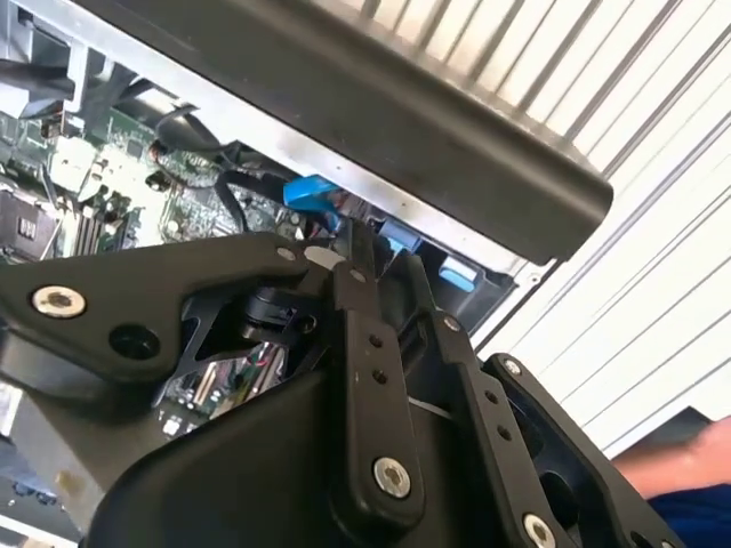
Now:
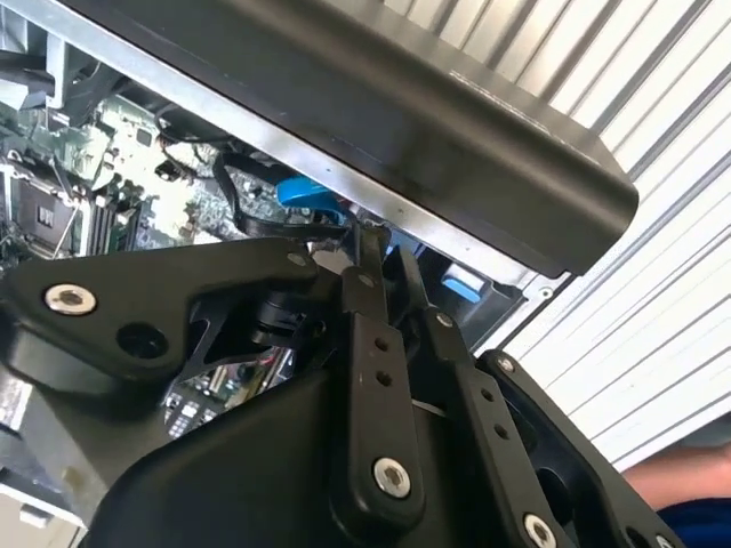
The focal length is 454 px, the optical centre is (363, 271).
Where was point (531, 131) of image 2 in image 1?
[516, 131]
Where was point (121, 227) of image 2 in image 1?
[108, 238]
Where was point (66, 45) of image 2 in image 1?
[90, 51]
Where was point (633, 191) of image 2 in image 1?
[608, 187]
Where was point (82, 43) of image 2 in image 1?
[107, 50]
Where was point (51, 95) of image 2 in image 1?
[70, 99]
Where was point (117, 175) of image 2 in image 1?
[103, 186]
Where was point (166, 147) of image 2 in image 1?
[158, 158]
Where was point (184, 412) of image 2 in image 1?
[166, 427]
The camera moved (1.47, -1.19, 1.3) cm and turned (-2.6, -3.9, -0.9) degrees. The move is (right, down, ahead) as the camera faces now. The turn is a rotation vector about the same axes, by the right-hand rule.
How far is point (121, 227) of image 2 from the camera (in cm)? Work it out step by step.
Same point in image 1: (108, 238)
Lens distortion: small
Without the rotation = (108, 238) rotated by (2.6, 3.9, 0.9) degrees = (147, 215)
Parallax in x = 147 − 121 = 26 px
Pixels from centre = 147 − 363 = -216 px
Depth = (focal length × move right − pixels from centre × move ahead) / parallax = (454 × 1.47 − (-216) × 1.3) / 26 = (667.38 − (-280.8)) / 26 = 948.18 / 26 = 36.5 cm
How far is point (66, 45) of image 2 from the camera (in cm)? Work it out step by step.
Same point in image 1: (90, 51)
Lens distortion: small
Without the rotation = (90, 51) rotated by (2.6, 3.9, 0.9) degrees = (128, 30)
Parallax in x = 128 − 66 = 62 px
Pixels from centre = 128 − 363 = -235 px
Depth = (focal length × move right − pixels from centre × move ahead) / parallax = (454 × 1.47 − (-235) × 1.3) / 62 = (667.38 − (-305.5)) / 62 = 972.88 / 62 = 15.7 cm
